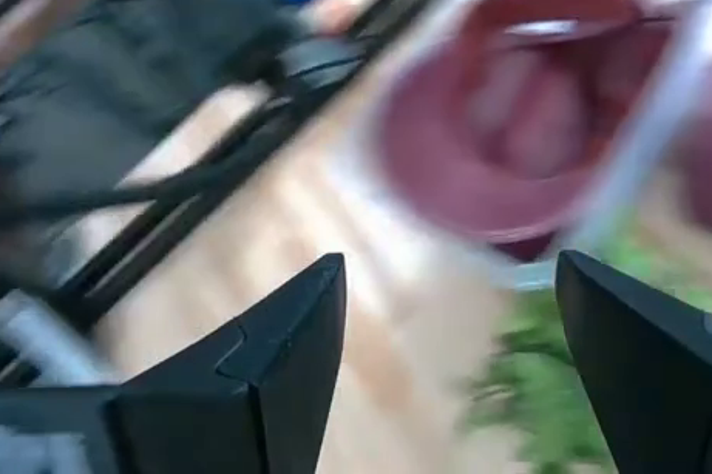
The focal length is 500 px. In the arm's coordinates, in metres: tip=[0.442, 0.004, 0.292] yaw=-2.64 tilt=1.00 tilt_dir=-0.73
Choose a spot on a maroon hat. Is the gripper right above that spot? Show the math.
Maroon hat: at (524, 121)
Where the gripper would land: (634, 429)
Error right in the picture ≈ -0.019 m
Error up in the picture ≈ 0.190 m
Picture right, in the arm's axes = (cos(yaw), sin(yaw)) = (cos(-2.64), sin(-2.64)) = (-0.877, -0.481)
Picture up, in the arm's axes = (-sin(yaw), cos(yaw)) = (0.481, -0.877)
Move = error right × picture right + error up × picture up = -0.019 × (-0.877, -0.481) + 0.190 × (0.481, -0.877) = (0.108, -0.157) m
Target = tip + move = (0.442, 0.004) + (0.108, -0.157) = (0.550, -0.153) m
Length of the move = √(0.108² + (-0.157)²) = 0.191 m
Lined up (within 0.02 m)? 0.191 ≥ 0.02, so no
